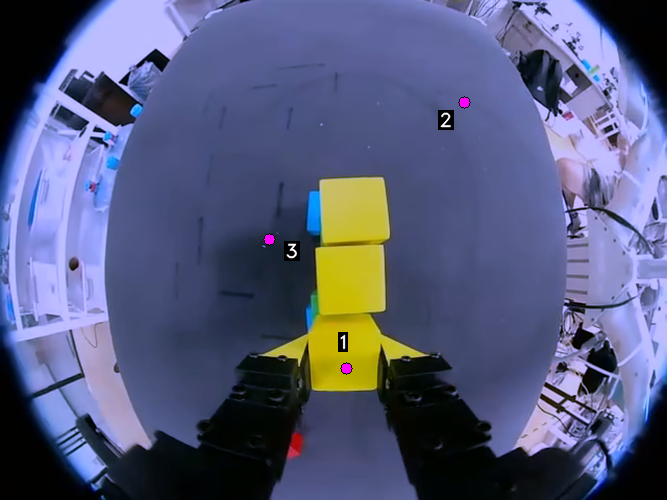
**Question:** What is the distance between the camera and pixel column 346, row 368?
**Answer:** ~0.088m

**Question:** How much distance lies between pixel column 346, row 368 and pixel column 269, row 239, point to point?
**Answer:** ~0.133m

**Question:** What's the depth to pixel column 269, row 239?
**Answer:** ~0.185m

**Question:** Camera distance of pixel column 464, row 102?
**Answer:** ~0.195m

